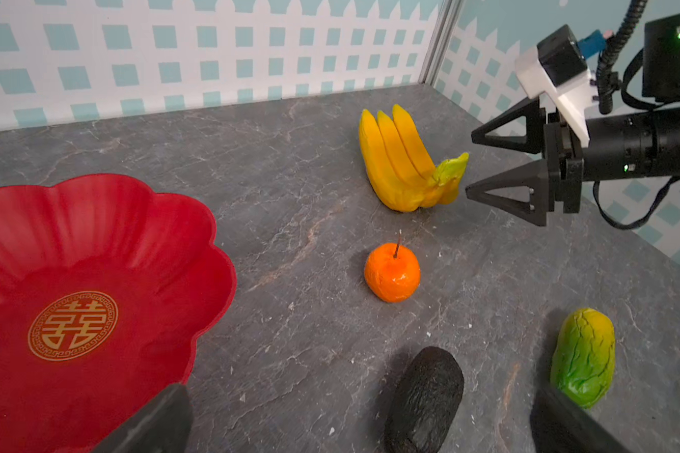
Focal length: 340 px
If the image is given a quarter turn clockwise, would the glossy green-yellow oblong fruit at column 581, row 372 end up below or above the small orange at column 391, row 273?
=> below
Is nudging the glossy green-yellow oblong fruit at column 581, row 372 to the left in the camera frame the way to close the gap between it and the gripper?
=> yes
